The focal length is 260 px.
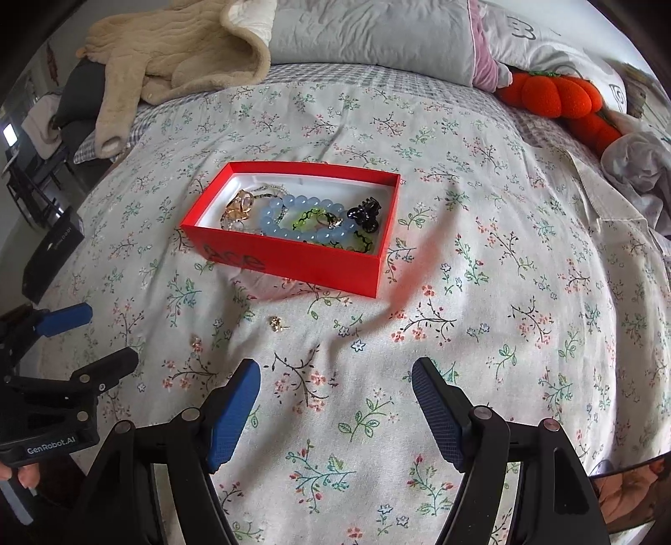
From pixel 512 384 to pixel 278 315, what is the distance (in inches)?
8.05

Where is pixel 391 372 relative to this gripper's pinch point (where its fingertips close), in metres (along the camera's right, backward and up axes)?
(0.040, -0.057, -0.021)

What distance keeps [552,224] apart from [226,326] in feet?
1.315

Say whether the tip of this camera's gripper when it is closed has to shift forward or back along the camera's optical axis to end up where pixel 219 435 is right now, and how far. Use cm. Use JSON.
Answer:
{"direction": "back", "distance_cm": 6.1}

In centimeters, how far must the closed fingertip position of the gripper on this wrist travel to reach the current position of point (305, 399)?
6.1

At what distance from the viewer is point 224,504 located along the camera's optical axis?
12.6 centimetres

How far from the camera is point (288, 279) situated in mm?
227

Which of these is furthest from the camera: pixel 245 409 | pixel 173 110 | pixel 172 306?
pixel 173 110

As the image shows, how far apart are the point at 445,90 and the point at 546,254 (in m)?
0.461

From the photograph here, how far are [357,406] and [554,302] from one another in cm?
22.5

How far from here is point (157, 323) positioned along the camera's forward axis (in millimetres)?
211

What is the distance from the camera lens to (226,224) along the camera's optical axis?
213mm

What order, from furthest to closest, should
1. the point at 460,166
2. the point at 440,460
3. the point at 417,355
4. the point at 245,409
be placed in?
1. the point at 460,166
2. the point at 417,355
3. the point at 440,460
4. the point at 245,409

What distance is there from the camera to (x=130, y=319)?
0.215m

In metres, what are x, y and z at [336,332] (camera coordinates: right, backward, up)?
(0.000, -0.200, -0.029)

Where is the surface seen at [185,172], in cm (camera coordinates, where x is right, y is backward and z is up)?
(-23.5, -31.9, 19.1)

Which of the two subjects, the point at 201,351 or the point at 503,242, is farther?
the point at 503,242

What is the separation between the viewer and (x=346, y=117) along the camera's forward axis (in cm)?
36.2

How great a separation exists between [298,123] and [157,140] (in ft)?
1.285

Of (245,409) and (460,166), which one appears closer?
(245,409)

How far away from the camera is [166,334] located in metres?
0.206

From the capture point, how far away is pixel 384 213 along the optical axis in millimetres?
196

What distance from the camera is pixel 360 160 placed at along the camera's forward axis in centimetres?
29.4

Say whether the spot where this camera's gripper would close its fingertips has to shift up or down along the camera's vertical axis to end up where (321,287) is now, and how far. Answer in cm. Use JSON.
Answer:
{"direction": "up", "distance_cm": 4.3}

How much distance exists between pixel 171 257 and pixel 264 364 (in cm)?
16.0

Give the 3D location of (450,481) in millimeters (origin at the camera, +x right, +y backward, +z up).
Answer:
(83, -138, -135)

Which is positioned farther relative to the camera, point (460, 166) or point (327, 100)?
point (327, 100)
